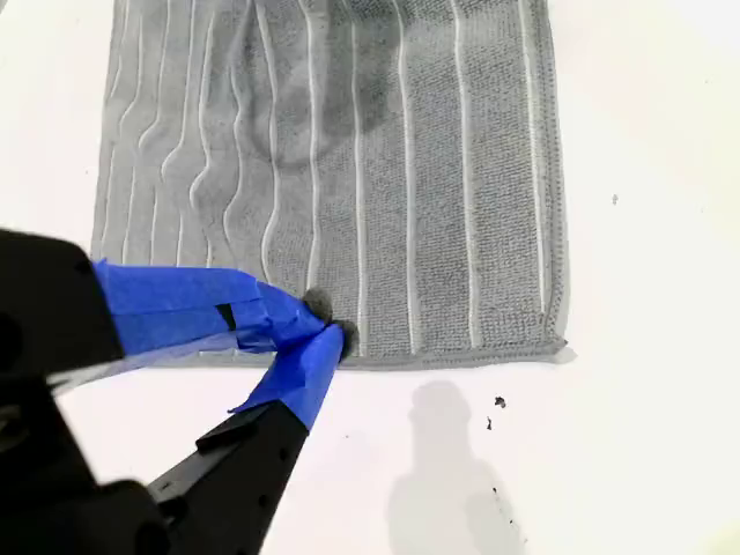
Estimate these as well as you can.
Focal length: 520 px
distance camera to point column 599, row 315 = 15.9 centimetres
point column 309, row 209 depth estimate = 21.8 centimetres
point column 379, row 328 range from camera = 19.6 centimetres
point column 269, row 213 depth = 23.0 centimetres
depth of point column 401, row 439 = 18.7 centimetres
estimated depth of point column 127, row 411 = 27.2 centimetres
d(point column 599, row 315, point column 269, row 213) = 14.0 centimetres
